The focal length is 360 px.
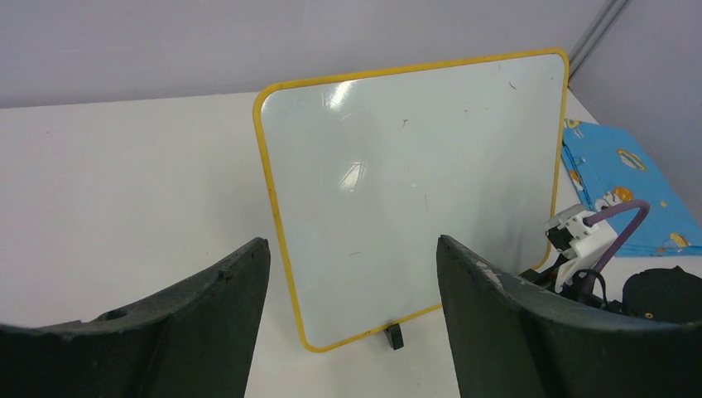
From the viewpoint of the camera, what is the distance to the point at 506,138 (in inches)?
15.17

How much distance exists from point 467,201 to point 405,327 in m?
0.17

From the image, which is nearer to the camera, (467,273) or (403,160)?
(467,273)

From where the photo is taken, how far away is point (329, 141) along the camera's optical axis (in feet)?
1.05

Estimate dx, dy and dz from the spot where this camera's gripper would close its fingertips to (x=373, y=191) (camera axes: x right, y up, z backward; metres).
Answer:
(0.019, 0.027, -0.202)

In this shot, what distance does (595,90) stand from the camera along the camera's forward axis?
79.5 cm

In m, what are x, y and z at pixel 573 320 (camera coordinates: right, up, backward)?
(0.040, -0.022, -0.066)

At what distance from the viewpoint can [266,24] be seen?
56.6 centimetres

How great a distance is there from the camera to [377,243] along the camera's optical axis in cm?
37.2

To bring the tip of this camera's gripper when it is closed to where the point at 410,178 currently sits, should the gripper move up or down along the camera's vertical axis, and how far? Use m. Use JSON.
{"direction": "up", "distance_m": 0.040}

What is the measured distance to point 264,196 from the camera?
519mm

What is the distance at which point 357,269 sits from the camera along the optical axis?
375 mm

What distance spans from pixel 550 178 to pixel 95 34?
648 millimetres

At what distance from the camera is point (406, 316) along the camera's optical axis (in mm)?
420

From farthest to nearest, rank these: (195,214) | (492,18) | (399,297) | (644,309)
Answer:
(492,18) → (195,214) → (399,297) → (644,309)

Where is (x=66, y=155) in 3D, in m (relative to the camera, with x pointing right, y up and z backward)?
(-0.424, 0.065, -0.516)

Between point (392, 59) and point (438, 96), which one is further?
point (392, 59)

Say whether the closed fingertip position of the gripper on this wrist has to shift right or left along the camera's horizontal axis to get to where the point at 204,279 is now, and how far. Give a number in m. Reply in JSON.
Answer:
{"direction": "left", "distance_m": 0.040}

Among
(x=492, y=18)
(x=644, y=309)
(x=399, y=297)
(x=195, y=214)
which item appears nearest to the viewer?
(x=644, y=309)

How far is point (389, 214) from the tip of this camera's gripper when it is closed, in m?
0.22

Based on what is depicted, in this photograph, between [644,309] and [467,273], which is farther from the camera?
[644,309]

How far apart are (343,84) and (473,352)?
0.26m

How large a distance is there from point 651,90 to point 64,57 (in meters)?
1.02

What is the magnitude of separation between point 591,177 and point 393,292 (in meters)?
0.45

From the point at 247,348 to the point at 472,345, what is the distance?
0.07 m

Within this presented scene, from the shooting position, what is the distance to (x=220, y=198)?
50.9 centimetres

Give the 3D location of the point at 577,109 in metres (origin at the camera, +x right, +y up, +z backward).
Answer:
(0.466, 0.192, -0.748)
